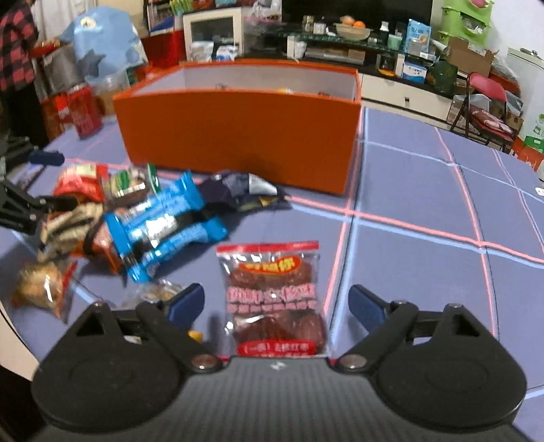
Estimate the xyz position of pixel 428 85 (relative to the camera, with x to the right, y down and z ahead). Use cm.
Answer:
(86.8, -82.5, 113.5)

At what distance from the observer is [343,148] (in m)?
0.221

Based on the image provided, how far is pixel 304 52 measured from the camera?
130.3cm

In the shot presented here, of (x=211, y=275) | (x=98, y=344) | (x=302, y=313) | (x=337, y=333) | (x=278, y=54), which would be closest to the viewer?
(x=98, y=344)

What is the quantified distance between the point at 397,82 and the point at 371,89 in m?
0.165

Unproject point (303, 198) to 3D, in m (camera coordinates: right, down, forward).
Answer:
(0.024, -0.029, 0.262)

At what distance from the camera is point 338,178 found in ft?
0.809

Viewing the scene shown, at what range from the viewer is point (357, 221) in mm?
241

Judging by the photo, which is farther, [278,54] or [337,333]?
[278,54]

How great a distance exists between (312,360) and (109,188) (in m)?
0.291

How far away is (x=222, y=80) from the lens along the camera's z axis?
0.351 m

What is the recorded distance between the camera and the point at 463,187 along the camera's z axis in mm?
289

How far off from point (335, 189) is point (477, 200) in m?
0.216

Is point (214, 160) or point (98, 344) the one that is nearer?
point (98, 344)

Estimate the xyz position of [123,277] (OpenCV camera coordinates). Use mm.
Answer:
(-141, 46, 191)

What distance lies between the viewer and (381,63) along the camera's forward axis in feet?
4.103

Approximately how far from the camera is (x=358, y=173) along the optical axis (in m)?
0.294

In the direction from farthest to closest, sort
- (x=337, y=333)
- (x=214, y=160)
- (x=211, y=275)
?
(x=214, y=160) > (x=211, y=275) > (x=337, y=333)

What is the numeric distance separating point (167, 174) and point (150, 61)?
1.894 m

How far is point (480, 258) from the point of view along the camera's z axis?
0.682ft

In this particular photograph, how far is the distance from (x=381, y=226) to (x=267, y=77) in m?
0.274

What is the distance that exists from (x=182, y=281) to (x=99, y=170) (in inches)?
8.24

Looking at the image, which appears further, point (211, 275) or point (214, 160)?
point (214, 160)
